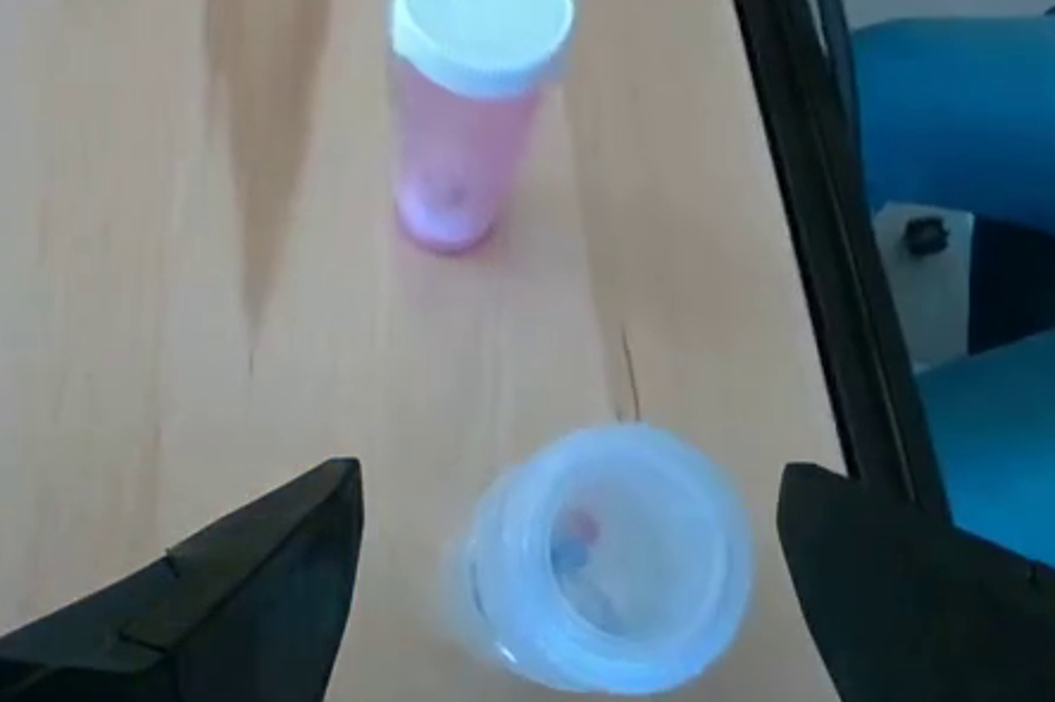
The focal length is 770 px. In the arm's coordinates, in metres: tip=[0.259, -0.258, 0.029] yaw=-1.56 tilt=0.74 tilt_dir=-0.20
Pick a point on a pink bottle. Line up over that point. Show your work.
Pink bottle: at (482, 10)
Spot straight below the gripper: (528, 543)
Gap right in the image ≈ -0.019 m
Gap up in the image ≈ 0.066 m
Image right, in the arm's axes = (cos(yaw), sin(yaw)) = (cos(-1.56), sin(-1.56)) = (0.011, -1.000)
Image up, in the arm's axes = (-sin(yaw), cos(yaw)) = (1.000, 0.011)
Move = gap right · image right + gap up · image up = -0.019 · (0.011, -1.000) + 0.066 · (1.000, 0.011) = (0.066, 0.020) m
Goal = tip + move = (0.259, -0.258) + (0.066, 0.020) = (0.325, -0.238) m
Length of the move = √(0.066² + 0.020²) = 0.069 m
Lined up already (within 0.02 m)? 0.069 ≥ 0.02, so no
